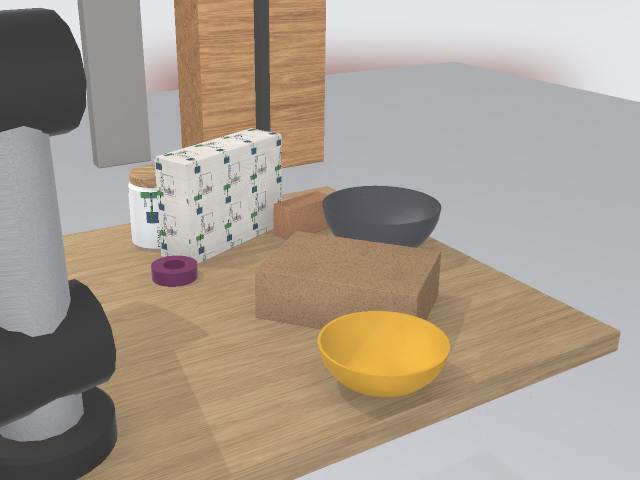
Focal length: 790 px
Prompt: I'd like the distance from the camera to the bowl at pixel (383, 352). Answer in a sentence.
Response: The distance from the camera to the bowl at pixel (383, 352) is 0.887 meters.

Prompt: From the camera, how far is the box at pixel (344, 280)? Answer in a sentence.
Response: The box at pixel (344, 280) is at a depth of 0.932 meters.

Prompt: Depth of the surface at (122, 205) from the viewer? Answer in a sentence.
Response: The surface at (122, 205) is at a depth of 3.465 meters.

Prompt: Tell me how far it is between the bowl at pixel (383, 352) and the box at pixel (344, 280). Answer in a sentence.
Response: The straight-line distance between the bowl at pixel (383, 352) and the box at pixel (344, 280) is 0.100 meters.

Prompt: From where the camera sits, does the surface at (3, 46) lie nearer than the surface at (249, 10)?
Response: yes

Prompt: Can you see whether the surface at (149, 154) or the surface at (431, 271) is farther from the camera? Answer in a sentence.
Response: Given the surface at (149, 154) and the surface at (431, 271), the farther one from the lens is the surface at (149, 154).

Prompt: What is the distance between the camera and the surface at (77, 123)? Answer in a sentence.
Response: The scene depth at the surface at (77, 123) is 0.639 meters.

